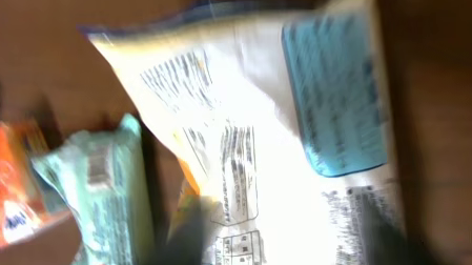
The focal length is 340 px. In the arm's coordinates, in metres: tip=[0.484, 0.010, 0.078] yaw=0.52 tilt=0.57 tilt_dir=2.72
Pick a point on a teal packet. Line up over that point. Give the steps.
Teal packet: pixel (94, 167)
Where the gripper would land: (307, 192)
Offset right in the picture ≈ -0.133 m
Offset up in the picture ≈ -0.005 m, after correcting for the viewing angle (in raw pixels, the point is above the landing spot)
Picture right, in the arm's axes = (cos(yaw), sin(yaw)) = (cos(0.52), sin(0.52)) = (0.868, 0.497)
Picture up, in the arm's axes = (-sin(yaw), cos(yaw)) = (-0.497, 0.868)
Move = offset right · picture right + offset up · picture up = -0.133 · (0.868, 0.497) + (-0.005) · (-0.497, 0.868) = (-0.113, -0.070) m
Goal = tip + move = (0.484, 0.010) + (-0.113, -0.070) = (0.371, -0.060) m
Distance to move = √((-0.113)² + (-0.070)²) = 0.133 m
Lined up before moving (within 0.02 m)? 0.133 ≥ 0.02, so no
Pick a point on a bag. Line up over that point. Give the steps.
Bag: pixel (252, 78)
Where the gripper would land: (307, 192)
Offset right in the picture ≈ -0.019 m
Offset up in the picture ≈ 0.042 m
Picture right, in the arm's axes = (cos(yaw), sin(yaw)) = (cos(0.52), sin(0.52)) = (0.868, 0.497)
Picture up, in the arm's axes = (-sin(yaw), cos(yaw)) = (-0.497, 0.868)
Move = offset right · picture right + offset up · picture up = -0.019 · (0.868, 0.497) + 0.042 · (-0.497, 0.868) = (-0.037, 0.027) m
Goal = tip + move = (0.484, 0.010) + (-0.037, 0.027) = (0.447, 0.037) m
Distance to move = √((-0.037)² + 0.027²) = 0.046 m
Lined up before moving (within 0.02 m)? 0.046 ≥ 0.02, so no
